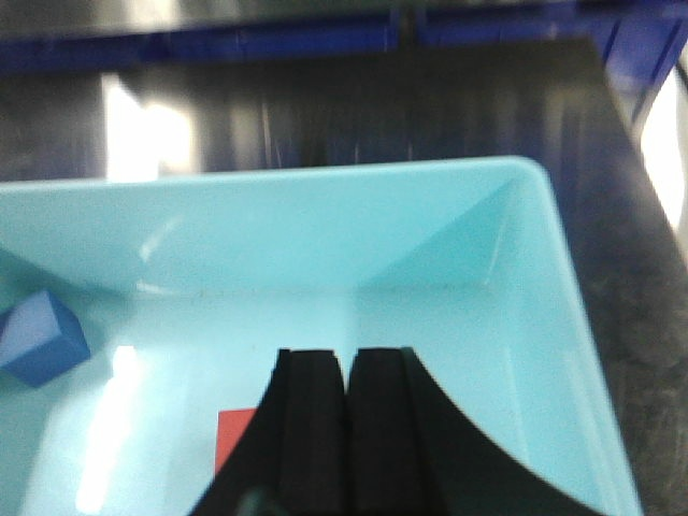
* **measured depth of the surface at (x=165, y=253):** 0.300 m
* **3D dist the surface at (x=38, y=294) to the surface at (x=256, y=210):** 0.145 m
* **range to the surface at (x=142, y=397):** 0.301 m
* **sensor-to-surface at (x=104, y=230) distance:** 0.288 m
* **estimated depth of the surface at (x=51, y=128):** 0.469 m
